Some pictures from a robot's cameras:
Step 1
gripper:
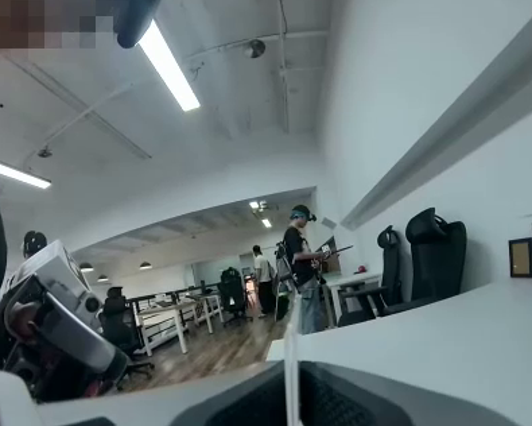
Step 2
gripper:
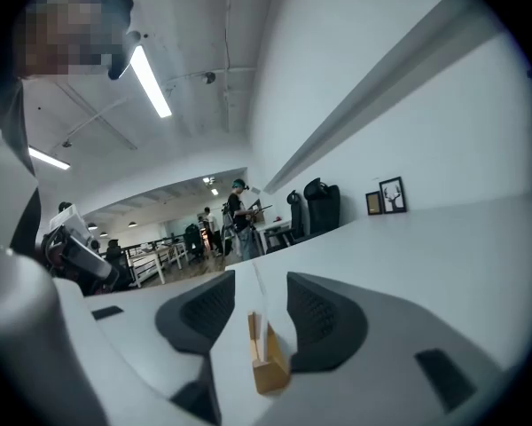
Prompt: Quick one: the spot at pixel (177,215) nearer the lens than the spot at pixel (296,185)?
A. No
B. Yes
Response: A

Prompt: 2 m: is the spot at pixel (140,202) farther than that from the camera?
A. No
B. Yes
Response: B

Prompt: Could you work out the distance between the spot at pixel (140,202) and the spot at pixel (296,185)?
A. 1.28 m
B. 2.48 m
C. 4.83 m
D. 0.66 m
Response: C

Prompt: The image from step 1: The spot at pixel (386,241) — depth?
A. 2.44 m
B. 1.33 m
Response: B

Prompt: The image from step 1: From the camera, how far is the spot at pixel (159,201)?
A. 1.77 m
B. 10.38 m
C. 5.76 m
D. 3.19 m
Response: D

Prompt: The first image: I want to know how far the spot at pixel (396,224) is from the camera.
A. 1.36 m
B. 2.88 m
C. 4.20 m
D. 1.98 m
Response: A

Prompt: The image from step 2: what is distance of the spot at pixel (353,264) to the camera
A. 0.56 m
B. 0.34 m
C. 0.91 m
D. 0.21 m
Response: B

